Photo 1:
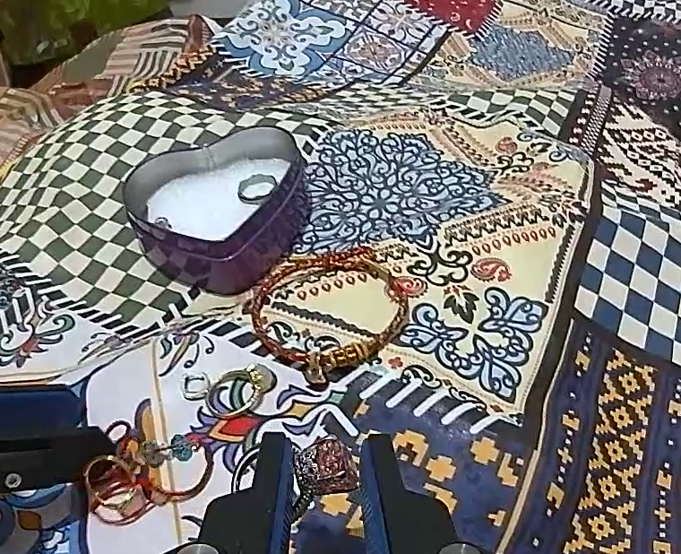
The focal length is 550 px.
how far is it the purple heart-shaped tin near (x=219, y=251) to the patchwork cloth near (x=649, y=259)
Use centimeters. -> The direct distance between the purple heart-shaped tin near (x=219, y=251) and the patchwork cloth near (x=649, y=259) works out to 20.9 cm.
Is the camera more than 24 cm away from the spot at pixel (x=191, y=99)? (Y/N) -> Y
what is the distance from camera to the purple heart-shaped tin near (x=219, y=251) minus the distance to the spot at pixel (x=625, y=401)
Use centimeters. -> Relative to the camera, the purple heart-shaped tin near (x=219, y=251) is deeper than the spot at pixel (x=625, y=401) by 4.7 cm.
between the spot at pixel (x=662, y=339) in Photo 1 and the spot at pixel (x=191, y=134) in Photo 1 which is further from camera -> Between the spot at pixel (x=662, y=339) in Photo 1 and the spot at pixel (x=191, y=134) in Photo 1, the more distant from the lens is the spot at pixel (x=191, y=134) in Photo 1.
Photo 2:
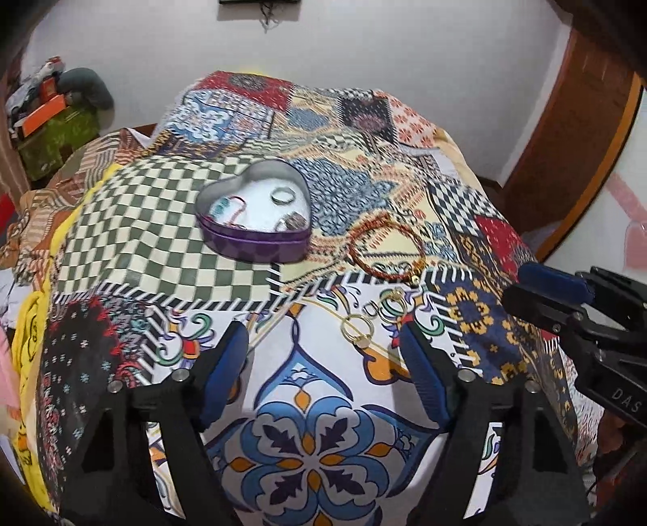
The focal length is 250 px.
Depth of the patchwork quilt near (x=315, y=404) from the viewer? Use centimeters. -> As far as I can tell, the patchwork quilt near (x=315, y=404) is 10.3 cm from the camera.
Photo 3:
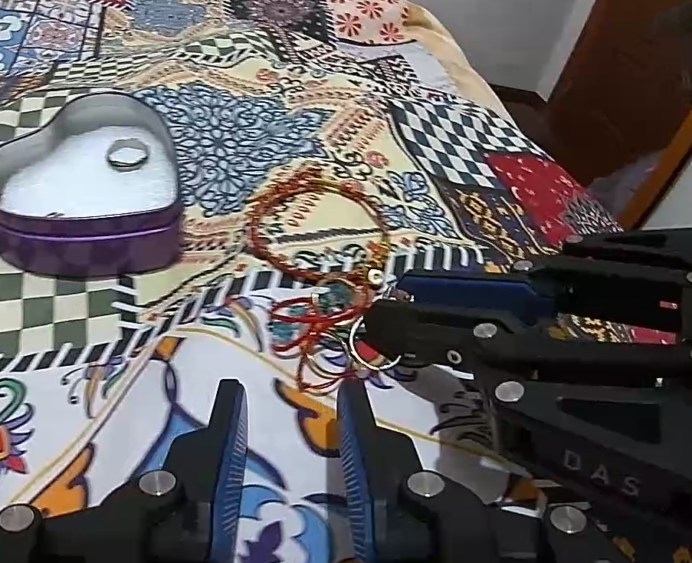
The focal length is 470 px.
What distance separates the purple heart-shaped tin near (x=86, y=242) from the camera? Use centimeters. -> The purple heart-shaped tin near (x=86, y=242) sits 17.0 cm from the camera.
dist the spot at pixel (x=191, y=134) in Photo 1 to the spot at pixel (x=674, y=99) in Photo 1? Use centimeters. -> The vector from the spot at pixel (x=191, y=134) in Photo 1 to the spot at pixel (x=674, y=99) in Photo 1 has a length of 48.2 cm.
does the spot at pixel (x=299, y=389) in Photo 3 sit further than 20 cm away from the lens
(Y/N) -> N
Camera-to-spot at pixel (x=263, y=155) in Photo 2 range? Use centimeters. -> The camera sees the spot at pixel (x=263, y=155) in Photo 2 at a depth of 27.4 cm.
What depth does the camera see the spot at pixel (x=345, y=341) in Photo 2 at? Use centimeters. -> Along the camera's viewing axis, the spot at pixel (x=345, y=341) in Photo 2 is 13.0 cm out.
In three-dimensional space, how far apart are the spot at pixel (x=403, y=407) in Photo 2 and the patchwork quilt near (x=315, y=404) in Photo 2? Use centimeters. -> The distance separating the spot at pixel (x=403, y=407) in Photo 2 and the patchwork quilt near (x=315, y=404) in Photo 2 is roughly 4.5 cm.
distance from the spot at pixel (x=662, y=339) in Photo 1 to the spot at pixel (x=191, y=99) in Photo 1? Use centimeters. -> A string stretched from the spot at pixel (x=662, y=339) in Photo 1 to the spot at pixel (x=191, y=99) in Photo 1 would measure 36.2 cm.
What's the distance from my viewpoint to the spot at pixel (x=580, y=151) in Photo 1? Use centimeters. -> The estimated depth of the spot at pixel (x=580, y=151) in Photo 1 from the camera is 33.2 cm.
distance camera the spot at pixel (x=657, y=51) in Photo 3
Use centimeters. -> The range from the camera to the spot at pixel (x=657, y=51) in Photo 3 is 139.2 cm.
